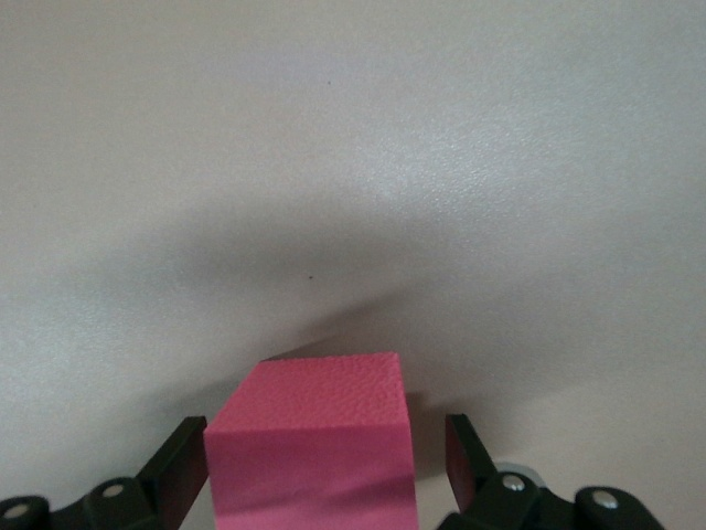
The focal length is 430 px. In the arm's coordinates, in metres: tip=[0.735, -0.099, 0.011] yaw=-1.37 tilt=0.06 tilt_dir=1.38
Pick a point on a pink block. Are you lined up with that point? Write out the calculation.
Pink block: pixel (310, 441)
Going straight down, the gripper lands at: (327, 422)
Gap right in the picture ≈ 0.001 m
Gap up in the picture ≈ 0.014 m (measured in the arm's xy plane; from this camera angle, the point appears below the landing spot)
Picture right, in the arm's axes = (cos(yaw), sin(yaw)) = (cos(-1.37), sin(-1.37)) = (0.199, -0.980)
Picture up, in the arm's axes = (-sin(yaw), cos(yaw)) = (0.980, 0.199)
Move = gap right × picture right + gap up × picture up = 0.001 × (0.199, -0.980) + 0.014 × (0.980, 0.199) = (0.014, 0.002) m
Goal = tip + move = (0.735, -0.099) + (0.014, 0.002) = (0.749, -0.097) m
Length of the move = √(0.014² + 0.002²) = 0.014 m
Lined up (within 0.02 m)? 0.014 < 0.02, so yes
